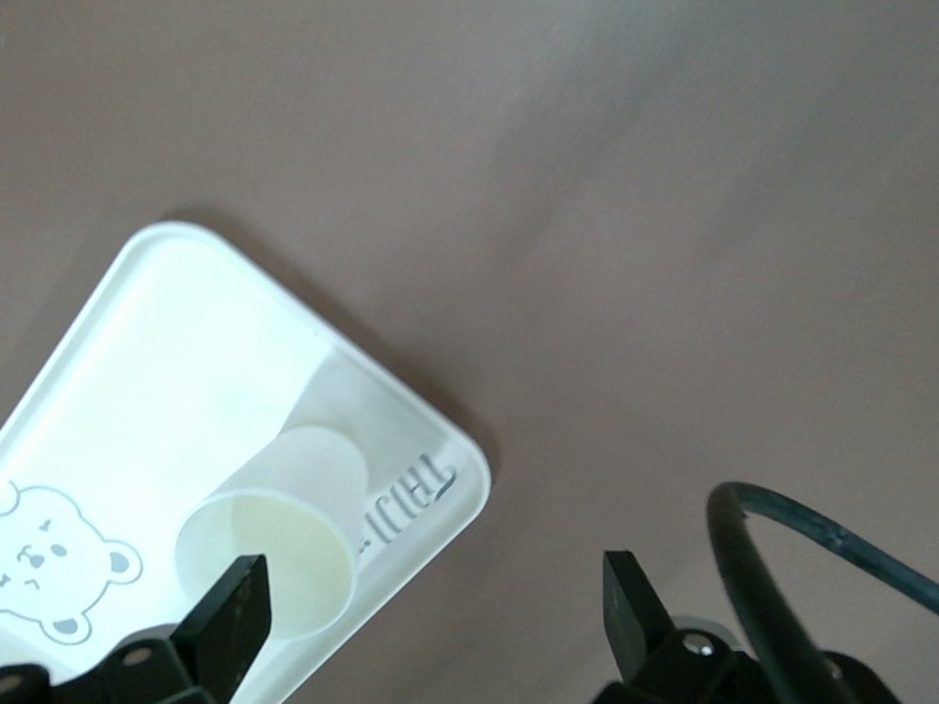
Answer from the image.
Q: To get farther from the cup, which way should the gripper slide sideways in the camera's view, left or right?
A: right
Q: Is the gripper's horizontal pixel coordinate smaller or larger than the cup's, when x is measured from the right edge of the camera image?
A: smaller
